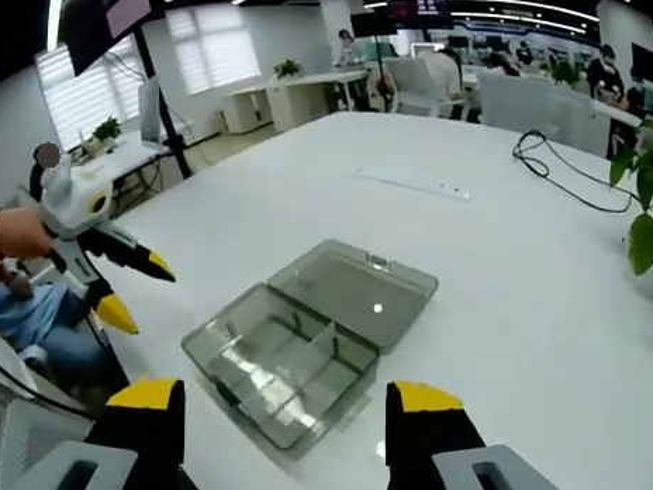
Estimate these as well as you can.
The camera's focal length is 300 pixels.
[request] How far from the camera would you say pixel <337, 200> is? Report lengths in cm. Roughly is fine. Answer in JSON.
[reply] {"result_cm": 56}
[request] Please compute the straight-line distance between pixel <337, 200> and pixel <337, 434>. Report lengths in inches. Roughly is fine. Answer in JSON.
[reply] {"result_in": 17}
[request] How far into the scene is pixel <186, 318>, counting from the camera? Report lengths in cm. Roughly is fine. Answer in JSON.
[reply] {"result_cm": 35}
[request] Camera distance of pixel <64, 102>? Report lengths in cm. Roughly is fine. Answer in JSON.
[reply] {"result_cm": 279}
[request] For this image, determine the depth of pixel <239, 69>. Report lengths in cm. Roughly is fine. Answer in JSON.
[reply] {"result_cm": 473}
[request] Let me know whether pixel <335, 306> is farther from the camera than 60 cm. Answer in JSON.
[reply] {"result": false}
